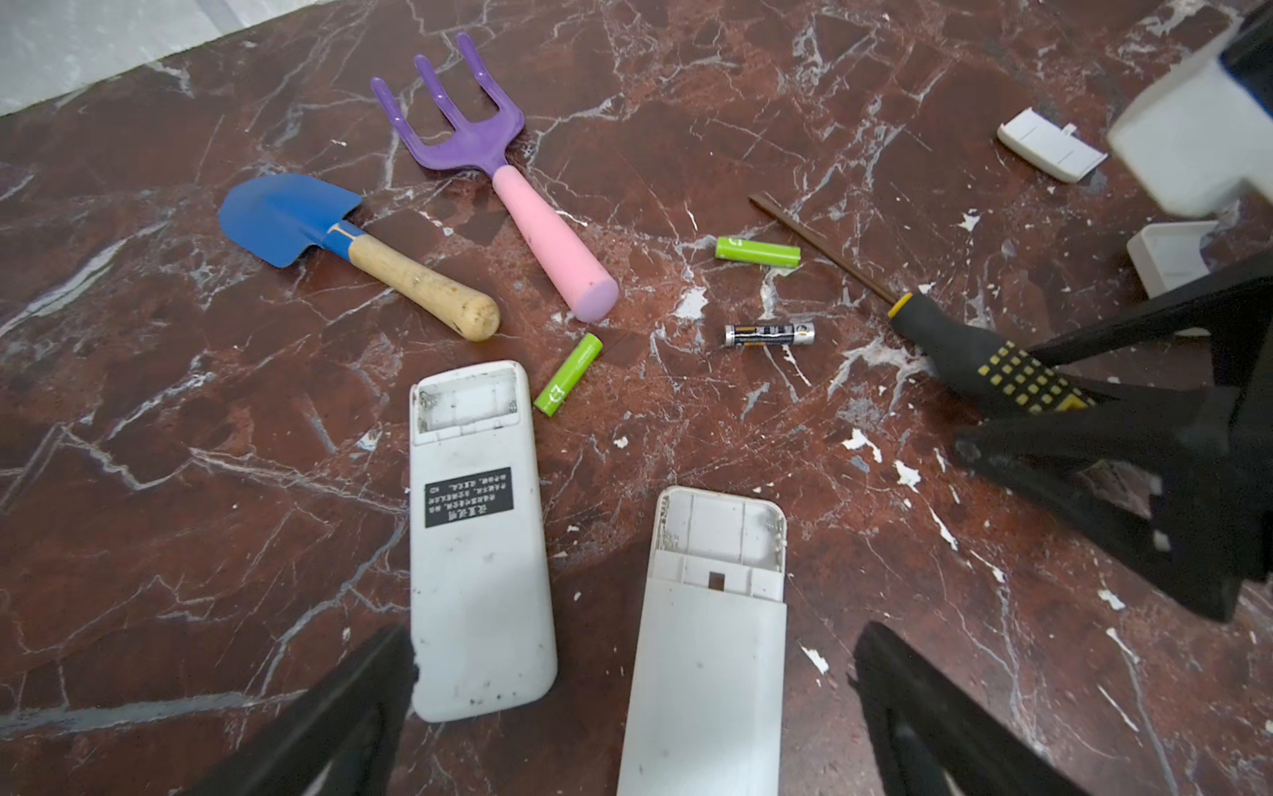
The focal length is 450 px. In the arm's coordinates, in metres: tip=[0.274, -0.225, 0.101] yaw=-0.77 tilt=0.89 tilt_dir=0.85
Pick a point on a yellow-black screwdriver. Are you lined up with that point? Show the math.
Yellow-black screwdriver: at (992, 371)
Going straight down, the gripper lands at: (641, 635)
Gap right in the picture ≈ 0.149 m
Gap up in the picture ≈ 0.092 m
Picture right, in the arm's axes = (cos(yaw), sin(yaw)) = (cos(-0.77), sin(-0.77)) = (0.718, -0.696)
Picture up, in the arm's axes = (-sin(yaw), cos(yaw)) = (0.696, 0.718)
Move = gap right × picture right + gap up × picture up = 0.149 × (0.718, -0.696) + 0.092 × (0.696, 0.718) = (0.171, -0.038) m
Goal = tip + move = (0.274, -0.225) + (0.171, -0.038) = (0.445, -0.263) m
Distance to move = √(0.171² + (-0.038)²) = 0.175 m
Lined up (within 0.02 m)? 0.175 ≥ 0.02, so no
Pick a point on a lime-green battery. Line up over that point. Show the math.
Lime-green battery: at (585, 352)
Going straight down, the gripper lands at: (641, 635)
Gap right in the picture ≈ -0.026 m
Gap up in the picture ≈ 0.116 m
Picture right, in the arm's axes = (cos(yaw), sin(yaw)) = (cos(-0.77), sin(-0.77)) = (0.718, -0.696)
Picture up, in the arm's axes = (-sin(yaw), cos(yaw)) = (0.696, 0.718)
Move = gap right × picture right + gap up × picture up = -0.026 × (0.718, -0.696) + 0.116 × (0.696, 0.718) = (0.062, 0.101) m
Goal = tip + move = (0.274, -0.225) + (0.062, 0.101) = (0.336, -0.124) m
Distance to move = √(0.062² + 0.101²) = 0.119 m
Lined up already (within 0.02 m)? 0.119 ≥ 0.02, so no
